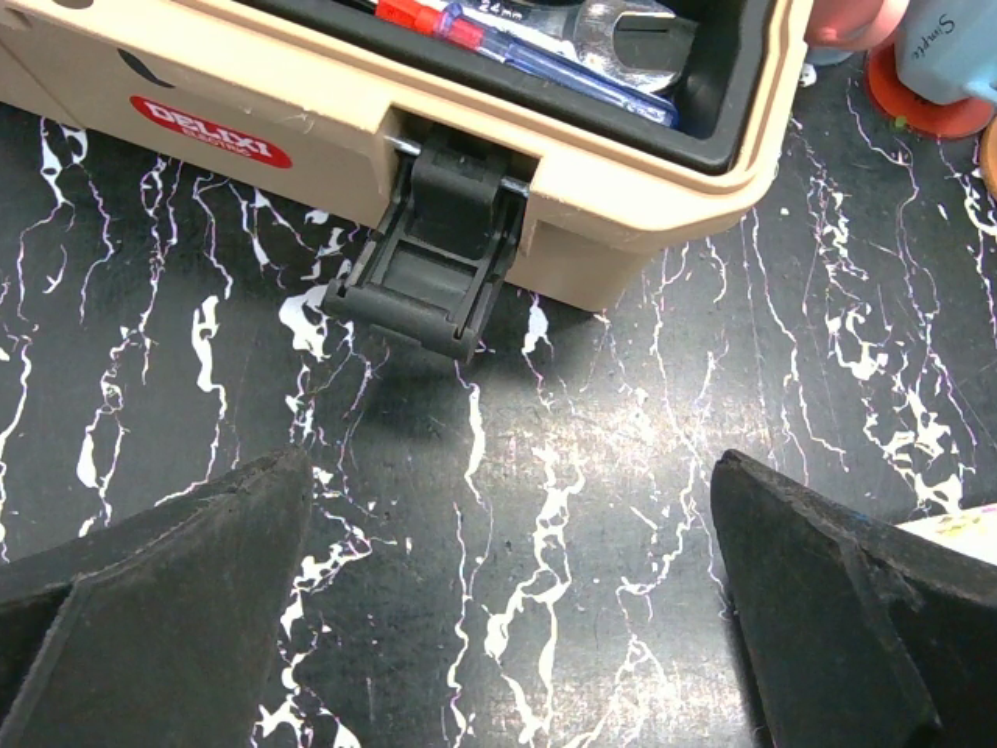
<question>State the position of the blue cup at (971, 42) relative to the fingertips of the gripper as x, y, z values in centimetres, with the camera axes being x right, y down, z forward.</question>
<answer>(24.9, -20.2, 21.4)</answer>
